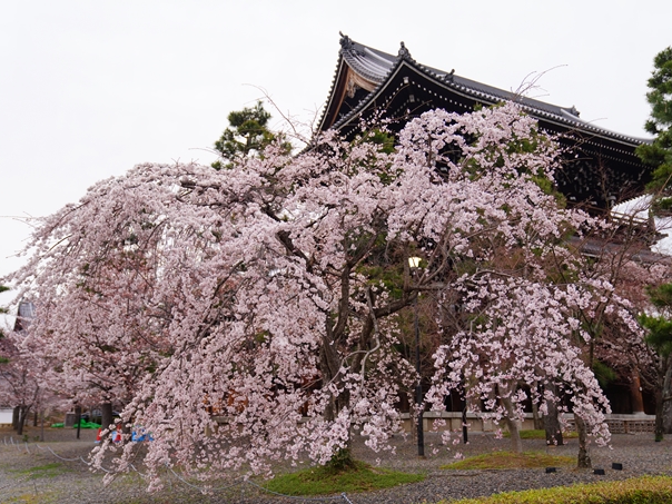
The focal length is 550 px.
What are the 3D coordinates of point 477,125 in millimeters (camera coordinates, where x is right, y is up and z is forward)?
(2133, 1907, 8149)

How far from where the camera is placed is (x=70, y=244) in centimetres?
724

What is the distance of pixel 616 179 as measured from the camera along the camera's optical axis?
22.6 meters

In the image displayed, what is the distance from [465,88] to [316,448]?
15.5 metres

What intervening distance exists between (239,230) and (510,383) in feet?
23.9

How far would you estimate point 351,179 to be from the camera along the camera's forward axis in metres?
8.36

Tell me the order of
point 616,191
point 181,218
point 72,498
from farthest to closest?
1. point 616,191
2. point 72,498
3. point 181,218

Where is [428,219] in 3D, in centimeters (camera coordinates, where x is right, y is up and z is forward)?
(129, 45, 752)

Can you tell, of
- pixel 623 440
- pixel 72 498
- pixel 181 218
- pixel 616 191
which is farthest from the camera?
pixel 616 191

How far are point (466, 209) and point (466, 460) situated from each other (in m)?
6.40

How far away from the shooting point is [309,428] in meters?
7.67

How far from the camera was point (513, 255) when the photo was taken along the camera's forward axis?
13.1 meters

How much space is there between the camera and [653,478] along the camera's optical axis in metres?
7.39

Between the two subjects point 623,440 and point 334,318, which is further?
point 623,440

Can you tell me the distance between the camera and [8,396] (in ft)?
102

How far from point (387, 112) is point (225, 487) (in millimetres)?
14169

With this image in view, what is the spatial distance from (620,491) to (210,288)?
5.44m

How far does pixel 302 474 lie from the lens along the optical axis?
9.46m

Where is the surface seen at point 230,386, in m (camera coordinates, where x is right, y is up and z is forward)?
(-1.70, -2.18, 8.90)

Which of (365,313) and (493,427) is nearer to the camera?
(365,313)

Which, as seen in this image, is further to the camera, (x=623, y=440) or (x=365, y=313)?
(x=623, y=440)

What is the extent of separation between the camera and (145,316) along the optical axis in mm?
7344

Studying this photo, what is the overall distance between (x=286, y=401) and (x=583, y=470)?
5.76 metres
